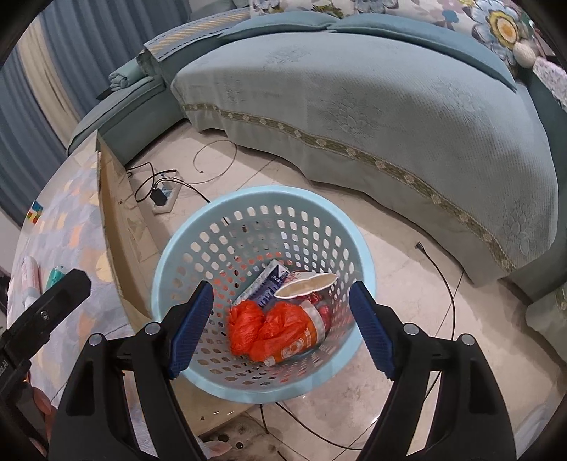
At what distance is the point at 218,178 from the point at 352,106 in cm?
60.7

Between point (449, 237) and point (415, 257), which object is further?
point (415, 257)

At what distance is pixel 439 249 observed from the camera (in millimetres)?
514

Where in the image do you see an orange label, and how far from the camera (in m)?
(308,331), 0.293 m

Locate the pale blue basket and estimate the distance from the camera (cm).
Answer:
[263, 385], 18.1 cm

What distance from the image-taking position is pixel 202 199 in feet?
2.594

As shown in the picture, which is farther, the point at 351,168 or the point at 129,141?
the point at 129,141

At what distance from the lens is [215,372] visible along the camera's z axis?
0.666 feet

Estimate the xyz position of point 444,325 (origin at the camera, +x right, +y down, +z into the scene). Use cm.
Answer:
(41.8, 24.6, 41.2)

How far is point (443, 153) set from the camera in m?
0.319

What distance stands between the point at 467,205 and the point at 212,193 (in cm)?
81.2

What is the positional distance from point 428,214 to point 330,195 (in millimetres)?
314

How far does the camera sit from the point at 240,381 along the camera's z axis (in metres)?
0.195

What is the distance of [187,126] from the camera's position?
1.182 metres

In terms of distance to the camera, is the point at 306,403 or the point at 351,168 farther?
the point at 351,168

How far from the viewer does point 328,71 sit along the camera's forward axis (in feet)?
1.227

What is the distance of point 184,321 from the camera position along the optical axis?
0.079 metres

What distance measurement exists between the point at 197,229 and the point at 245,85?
1.696ft

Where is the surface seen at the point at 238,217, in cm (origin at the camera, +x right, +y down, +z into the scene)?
(-6.9, -2.0, 32.6)

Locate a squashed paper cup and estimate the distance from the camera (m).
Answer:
(306, 284), 0.312 m

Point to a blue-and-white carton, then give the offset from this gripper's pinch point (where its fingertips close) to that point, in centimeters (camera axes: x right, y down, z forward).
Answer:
(268, 285), offset (-2.8, 5.9, 24.3)

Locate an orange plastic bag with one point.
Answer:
(264, 330)
